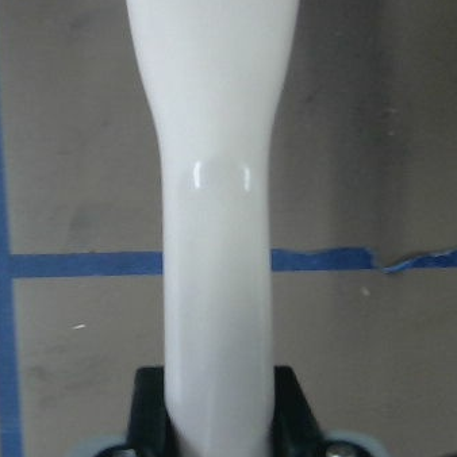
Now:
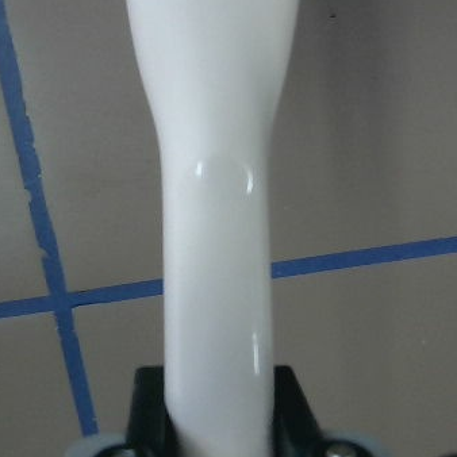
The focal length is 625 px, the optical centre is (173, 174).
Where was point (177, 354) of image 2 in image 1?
moved
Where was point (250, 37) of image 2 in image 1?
moved
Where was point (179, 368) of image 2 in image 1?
moved
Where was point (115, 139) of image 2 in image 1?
out of view
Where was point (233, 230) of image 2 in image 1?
moved
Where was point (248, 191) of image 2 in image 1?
moved
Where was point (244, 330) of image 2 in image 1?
moved
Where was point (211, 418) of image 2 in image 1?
moved
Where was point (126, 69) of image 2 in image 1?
out of view
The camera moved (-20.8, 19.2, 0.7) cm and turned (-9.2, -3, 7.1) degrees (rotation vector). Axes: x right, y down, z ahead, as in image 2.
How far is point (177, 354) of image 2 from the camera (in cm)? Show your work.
Match in image 1: it moved, so can't triangulate
Depth ≈ 13.4 cm
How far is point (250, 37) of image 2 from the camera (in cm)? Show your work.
Match in image 1: it moved, so can't triangulate
Depth ≈ 13.5 cm
